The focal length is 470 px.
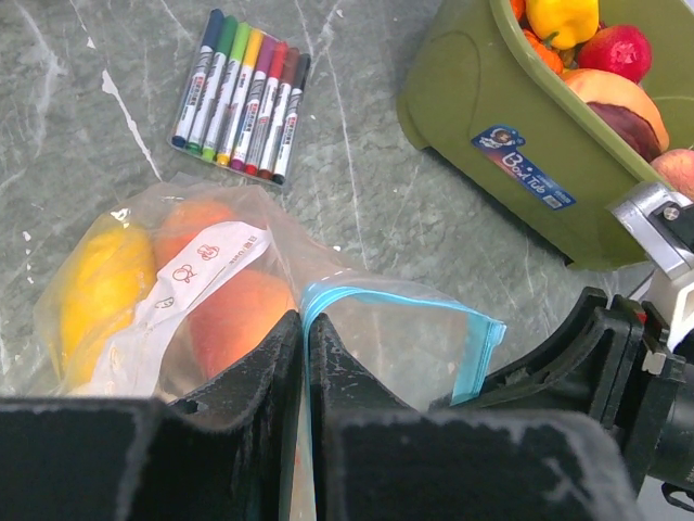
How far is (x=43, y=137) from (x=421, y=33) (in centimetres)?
42.5

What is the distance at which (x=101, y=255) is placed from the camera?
28.4 cm

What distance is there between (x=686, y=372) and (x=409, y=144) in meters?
0.346

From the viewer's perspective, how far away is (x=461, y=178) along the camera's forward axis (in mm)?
527

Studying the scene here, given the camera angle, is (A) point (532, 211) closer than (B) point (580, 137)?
No

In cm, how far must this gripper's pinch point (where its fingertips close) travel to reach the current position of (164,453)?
11.6

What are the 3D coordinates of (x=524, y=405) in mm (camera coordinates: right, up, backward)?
(86, -71, -232)

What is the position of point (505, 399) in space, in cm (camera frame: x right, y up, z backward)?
(8.0, -7.0, -23.8)

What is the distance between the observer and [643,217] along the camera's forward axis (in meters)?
0.215

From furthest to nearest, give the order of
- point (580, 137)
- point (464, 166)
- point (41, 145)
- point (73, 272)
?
point (464, 166)
point (580, 137)
point (41, 145)
point (73, 272)

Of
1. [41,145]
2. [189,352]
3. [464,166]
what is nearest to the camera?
[189,352]

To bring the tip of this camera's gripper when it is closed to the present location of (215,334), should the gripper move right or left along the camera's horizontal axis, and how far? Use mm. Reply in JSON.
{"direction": "left", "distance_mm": 61}

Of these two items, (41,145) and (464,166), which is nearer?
(41,145)

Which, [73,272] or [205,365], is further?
[73,272]

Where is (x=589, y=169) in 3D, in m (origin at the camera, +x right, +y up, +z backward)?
(0.214, 0.080, -0.422)

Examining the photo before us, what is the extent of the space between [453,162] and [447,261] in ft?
0.336

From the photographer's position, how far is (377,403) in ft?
0.267

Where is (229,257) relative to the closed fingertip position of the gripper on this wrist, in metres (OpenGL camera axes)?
(-0.053, 0.020, -0.113)

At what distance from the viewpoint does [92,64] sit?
0.355 metres

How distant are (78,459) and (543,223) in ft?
1.762

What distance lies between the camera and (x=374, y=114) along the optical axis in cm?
48.7

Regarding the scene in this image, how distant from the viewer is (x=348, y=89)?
0.479 metres

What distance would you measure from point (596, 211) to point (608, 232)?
3.8cm

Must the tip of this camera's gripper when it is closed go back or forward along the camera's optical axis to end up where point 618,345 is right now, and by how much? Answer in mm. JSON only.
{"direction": "forward", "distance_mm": 55}

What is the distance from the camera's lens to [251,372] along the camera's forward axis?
9.4 centimetres

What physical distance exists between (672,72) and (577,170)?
27.8 centimetres

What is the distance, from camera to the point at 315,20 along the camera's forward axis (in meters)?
0.480
